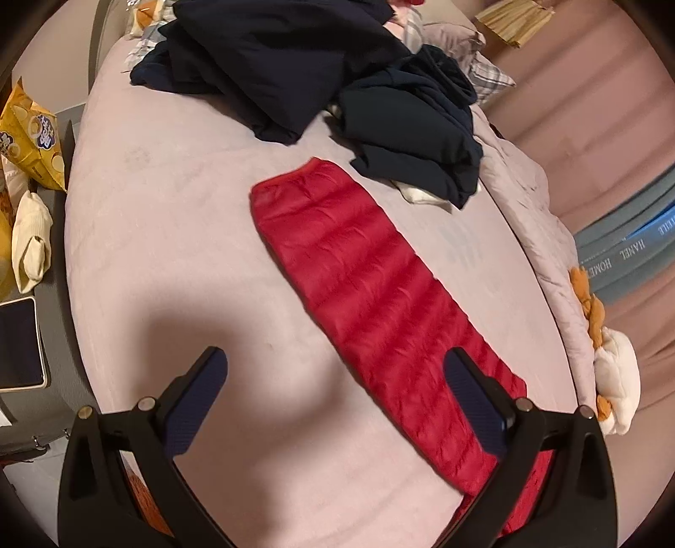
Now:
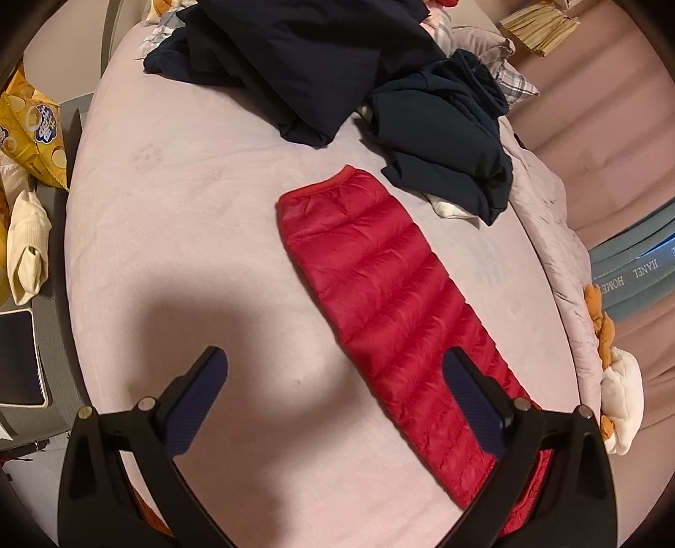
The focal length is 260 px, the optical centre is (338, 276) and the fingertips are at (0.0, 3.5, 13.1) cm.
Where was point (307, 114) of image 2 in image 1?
[277, 115]
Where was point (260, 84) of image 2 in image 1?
[234, 91]
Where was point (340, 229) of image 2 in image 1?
[305, 211]
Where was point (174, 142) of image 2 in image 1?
[161, 145]
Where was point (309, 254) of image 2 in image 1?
[278, 234]
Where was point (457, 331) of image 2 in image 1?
[424, 302]
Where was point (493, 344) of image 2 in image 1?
[465, 316]
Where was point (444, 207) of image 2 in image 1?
[413, 193]
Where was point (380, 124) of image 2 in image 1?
[346, 120]
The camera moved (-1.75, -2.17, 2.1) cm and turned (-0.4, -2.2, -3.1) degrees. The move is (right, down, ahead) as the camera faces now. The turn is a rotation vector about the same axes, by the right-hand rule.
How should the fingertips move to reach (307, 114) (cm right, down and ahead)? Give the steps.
Match in image 1: (277, 115)
Lens distortion: too large to triangulate
Depth ≈ 21.3 cm
Right of the camera ≈ -2.9 cm
Down from the camera ≈ -15.5 cm
Offset = (right, down, depth) - fingertips = (-2.9, -15.5, 21.3) - (0.0, 3.5, 13.1) = (-2.9, -19.0, 8.2) cm
If I closed now, would that point be between the fingertips? no
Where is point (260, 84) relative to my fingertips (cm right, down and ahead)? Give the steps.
Match in image 1: (234, 91)
Lens distortion: too large to triangulate
Depth ≈ 19.4 cm
Right of the camera ≈ -7.6 cm
Down from the camera ≈ -18.7 cm
Offset = (right, down, depth) - fingertips = (-7.6, -18.7, 19.4) - (0.0, 3.5, 13.1) = (-7.6, -22.2, 6.3) cm
If I closed now, would that point be between the fingertips? no
